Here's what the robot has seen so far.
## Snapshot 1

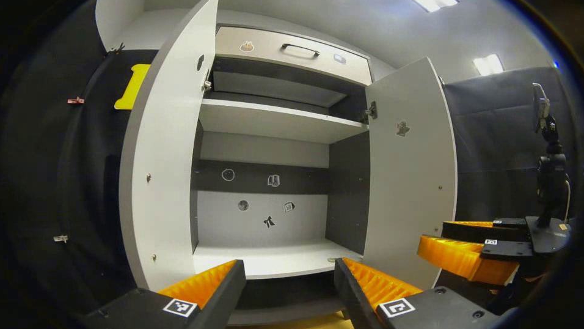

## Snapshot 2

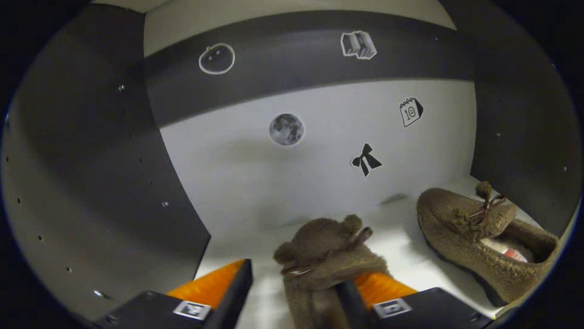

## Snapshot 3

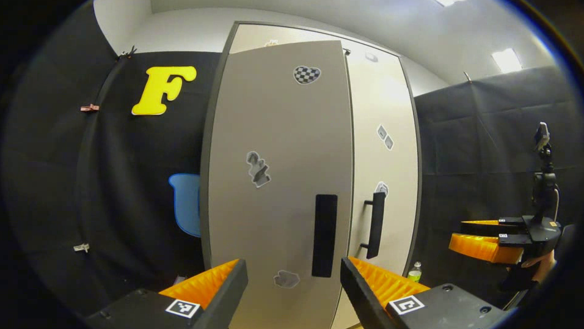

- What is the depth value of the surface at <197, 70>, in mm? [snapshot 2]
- 171 millimetres.
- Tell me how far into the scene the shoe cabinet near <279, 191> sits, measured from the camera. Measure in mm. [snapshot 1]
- 696 millimetres.
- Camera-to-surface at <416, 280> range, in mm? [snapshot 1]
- 295 millimetres.
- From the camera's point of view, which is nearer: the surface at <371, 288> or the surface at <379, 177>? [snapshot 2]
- The surface at <371, 288>.
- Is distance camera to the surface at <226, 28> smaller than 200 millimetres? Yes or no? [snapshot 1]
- No.
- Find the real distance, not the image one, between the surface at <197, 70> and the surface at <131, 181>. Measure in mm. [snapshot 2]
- 149 millimetres.
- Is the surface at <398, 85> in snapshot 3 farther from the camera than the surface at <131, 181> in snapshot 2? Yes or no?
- Yes.
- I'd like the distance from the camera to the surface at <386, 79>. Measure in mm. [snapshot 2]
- 180 millimetres.
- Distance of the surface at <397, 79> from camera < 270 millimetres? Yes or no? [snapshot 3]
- No.
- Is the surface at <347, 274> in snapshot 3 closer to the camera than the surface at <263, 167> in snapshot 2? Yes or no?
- Yes.
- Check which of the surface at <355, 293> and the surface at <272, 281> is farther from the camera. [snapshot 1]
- The surface at <272, 281>.
